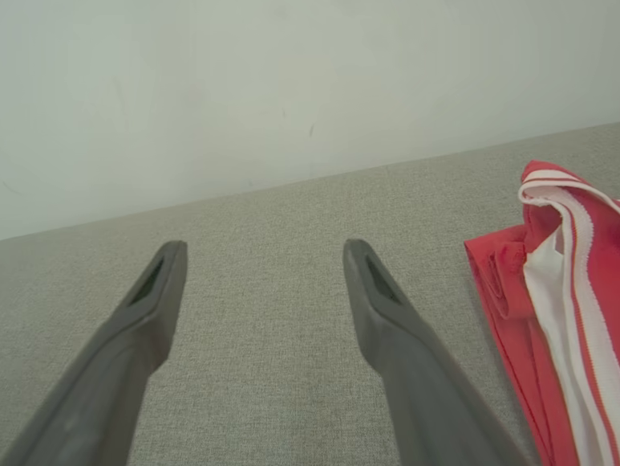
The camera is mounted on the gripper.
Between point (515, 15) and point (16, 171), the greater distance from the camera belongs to point (16, 171).
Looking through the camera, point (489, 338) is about 23.5 centimetres away.
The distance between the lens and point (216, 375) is 25.3 centimetres.
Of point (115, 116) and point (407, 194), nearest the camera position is point (407, 194).
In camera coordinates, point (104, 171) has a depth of 62.4 centimetres.
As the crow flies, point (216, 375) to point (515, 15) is 50.2 centimetres.
